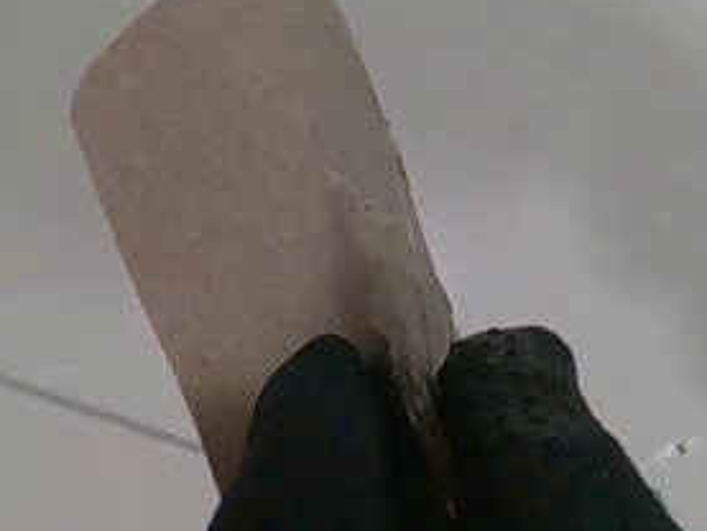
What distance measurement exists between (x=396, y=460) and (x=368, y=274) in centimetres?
2.1

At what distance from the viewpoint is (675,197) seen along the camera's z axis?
1.738ft

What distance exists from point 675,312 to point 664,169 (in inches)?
2.89

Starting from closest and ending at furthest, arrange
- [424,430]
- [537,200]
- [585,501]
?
[585,501] → [424,430] → [537,200]

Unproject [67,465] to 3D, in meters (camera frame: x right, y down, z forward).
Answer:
(-0.151, 0.106, 0.535)

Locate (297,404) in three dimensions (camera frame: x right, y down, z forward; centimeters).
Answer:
(-0.5, 1.1, 8.2)

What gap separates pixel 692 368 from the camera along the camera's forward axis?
1.728 ft

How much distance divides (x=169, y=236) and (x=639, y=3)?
1.526 feet

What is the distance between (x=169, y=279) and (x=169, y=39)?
0.089ft

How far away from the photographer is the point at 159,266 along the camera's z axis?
12.0 cm

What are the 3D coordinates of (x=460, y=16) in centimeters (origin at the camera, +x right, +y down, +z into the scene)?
(5.4, -12.6, 53.1)

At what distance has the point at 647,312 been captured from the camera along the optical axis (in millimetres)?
528

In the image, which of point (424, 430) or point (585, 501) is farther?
point (424, 430)

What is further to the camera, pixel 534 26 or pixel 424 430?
pixel 534 26

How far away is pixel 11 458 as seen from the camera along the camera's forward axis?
538 millimetres

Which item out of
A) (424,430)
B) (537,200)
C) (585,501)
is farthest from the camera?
(537,200)

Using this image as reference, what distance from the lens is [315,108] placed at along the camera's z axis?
0.109 m

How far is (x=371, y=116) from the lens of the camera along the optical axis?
114 millimetres

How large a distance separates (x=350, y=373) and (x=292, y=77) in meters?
0.037

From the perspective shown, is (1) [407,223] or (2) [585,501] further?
(1) [407,223]

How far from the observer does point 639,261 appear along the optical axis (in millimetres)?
528

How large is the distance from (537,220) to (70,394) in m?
0.259

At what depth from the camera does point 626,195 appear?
0.529 meters
